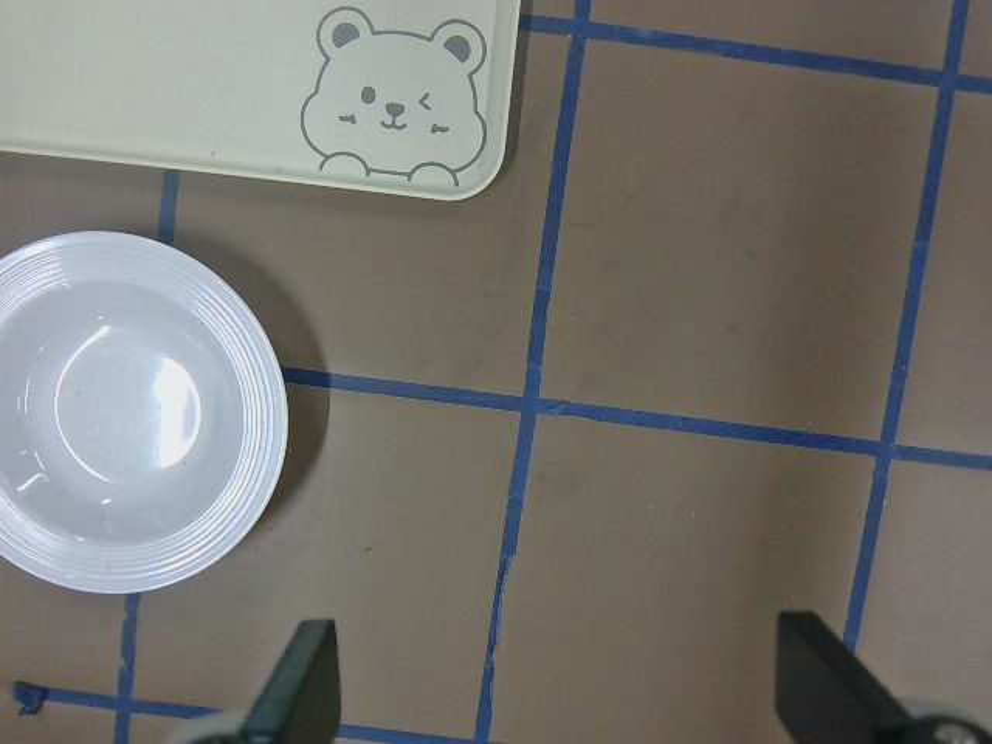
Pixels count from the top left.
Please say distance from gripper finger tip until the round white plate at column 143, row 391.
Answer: Close to 39.0 centimeters.
